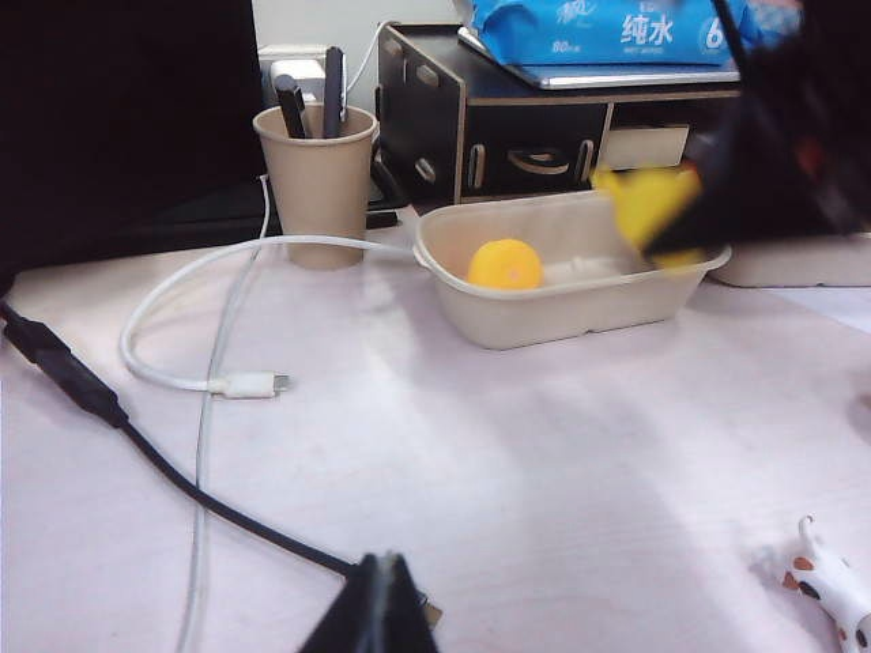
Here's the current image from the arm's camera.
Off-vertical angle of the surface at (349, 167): 10 degrees
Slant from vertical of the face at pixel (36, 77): 5 degrees
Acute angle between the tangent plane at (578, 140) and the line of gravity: 4 degrees
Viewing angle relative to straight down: 55 degrees
